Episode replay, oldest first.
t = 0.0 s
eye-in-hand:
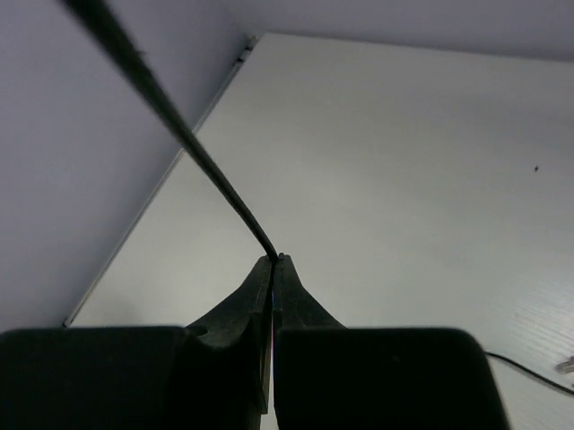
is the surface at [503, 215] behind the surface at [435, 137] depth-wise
no
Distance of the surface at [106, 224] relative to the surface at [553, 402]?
68.4cm
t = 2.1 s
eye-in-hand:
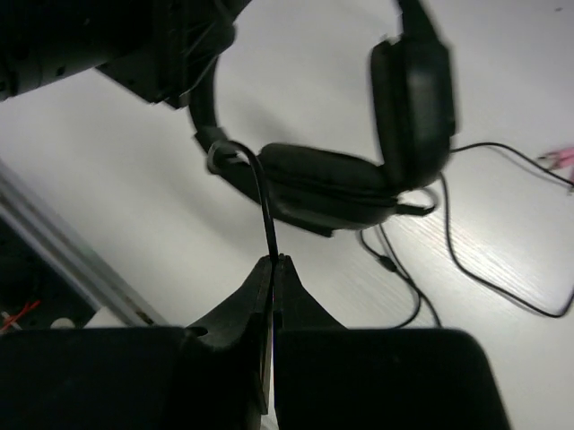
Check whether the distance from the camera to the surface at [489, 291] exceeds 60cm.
no
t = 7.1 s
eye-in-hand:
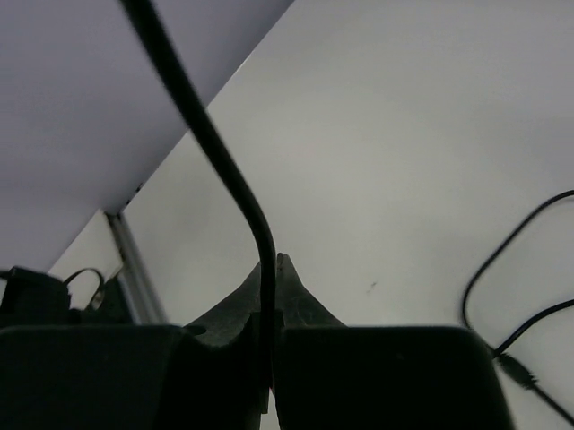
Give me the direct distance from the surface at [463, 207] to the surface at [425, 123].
9.6cm
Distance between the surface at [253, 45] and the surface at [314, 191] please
40.8cm
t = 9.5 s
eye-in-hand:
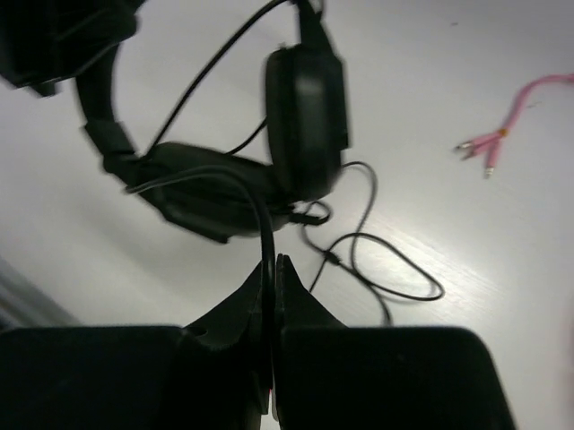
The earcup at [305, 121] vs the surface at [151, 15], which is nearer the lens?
the earcup at [305, 121]
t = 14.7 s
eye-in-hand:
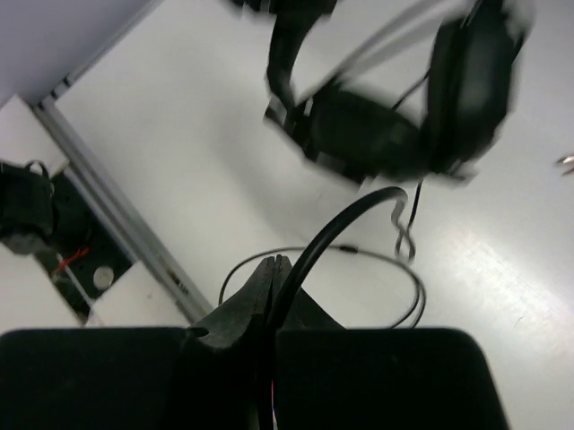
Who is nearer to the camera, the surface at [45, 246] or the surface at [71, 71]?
the surface at [45, 246]
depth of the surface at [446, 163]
21.7cm
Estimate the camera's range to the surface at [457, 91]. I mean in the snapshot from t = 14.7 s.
19.5cm
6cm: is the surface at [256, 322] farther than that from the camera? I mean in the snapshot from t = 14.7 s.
yes
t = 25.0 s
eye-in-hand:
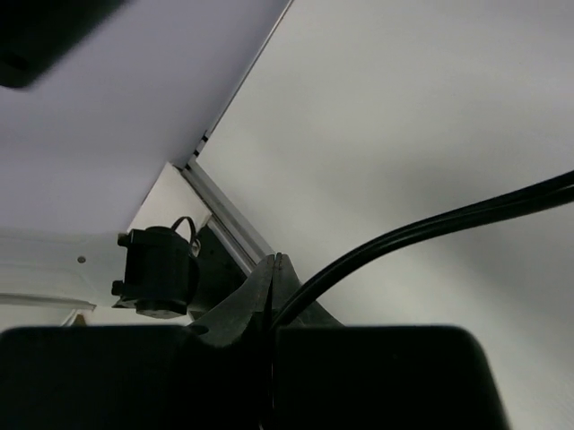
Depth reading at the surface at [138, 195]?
64.1cm
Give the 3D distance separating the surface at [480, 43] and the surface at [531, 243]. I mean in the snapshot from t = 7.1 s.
20.3cm
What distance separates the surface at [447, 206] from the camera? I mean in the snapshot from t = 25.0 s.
30.5cm
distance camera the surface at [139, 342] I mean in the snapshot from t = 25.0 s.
3.3cm
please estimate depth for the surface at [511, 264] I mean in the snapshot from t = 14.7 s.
37.5cm
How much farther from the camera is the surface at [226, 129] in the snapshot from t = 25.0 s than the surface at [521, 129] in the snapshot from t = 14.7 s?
14.2cm
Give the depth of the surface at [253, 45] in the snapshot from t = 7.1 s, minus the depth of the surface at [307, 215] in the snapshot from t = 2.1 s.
43.2cm
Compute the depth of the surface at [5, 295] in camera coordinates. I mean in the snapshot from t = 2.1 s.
38.3cm
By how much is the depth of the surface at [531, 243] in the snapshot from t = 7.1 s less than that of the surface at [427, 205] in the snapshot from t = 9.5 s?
17.3cm
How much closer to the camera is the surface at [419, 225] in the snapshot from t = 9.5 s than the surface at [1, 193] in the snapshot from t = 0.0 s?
12.9cm
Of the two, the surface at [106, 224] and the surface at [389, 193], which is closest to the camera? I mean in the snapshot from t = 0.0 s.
the surface at [389, 193]
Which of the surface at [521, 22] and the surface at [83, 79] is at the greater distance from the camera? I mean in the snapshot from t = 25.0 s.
the surface at [83, 79]
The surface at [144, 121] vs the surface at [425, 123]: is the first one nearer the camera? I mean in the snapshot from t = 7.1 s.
no
